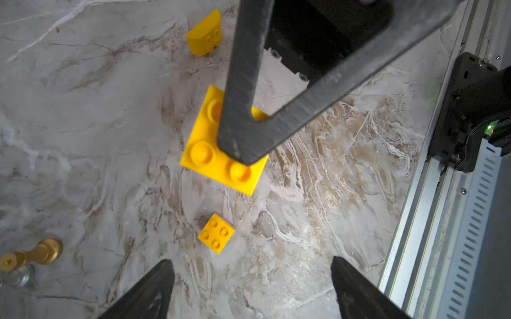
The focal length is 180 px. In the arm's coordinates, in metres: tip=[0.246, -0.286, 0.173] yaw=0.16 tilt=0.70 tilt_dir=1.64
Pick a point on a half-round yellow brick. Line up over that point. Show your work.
Half-round yellow brick: at (204, 34)
Where the gripper would land: (243, 231)
Error right in the picture ≈ -0.061 m
Error up in the picture ≈ 0.262 m
Picture right, in the arm's axes = (cos(yaw), sin(yaw)) = (cos(0.16), sin(0.16)) = (0.987, 0.159)
Picture up, in the arm's axes = (-sin(yaw), cos(yaw)) = (-0.159, 0.987)
Move = error right * picture right + error up * picture up = -0.061 * (0.987, 0.159) + 0.262 * (-0.159, 0.987) = (-0.102, 0.249) m
Goal = tip + move = (0.246, -0.286) + (-0.102, 0.249) = (0.144, -0.037) m
Length of the move = sqrt((-0.102)^2 + 0.249^2) = 0.269 m
Lined up before the move (within 0.02 m)? 0.269 >= 0.02, so no
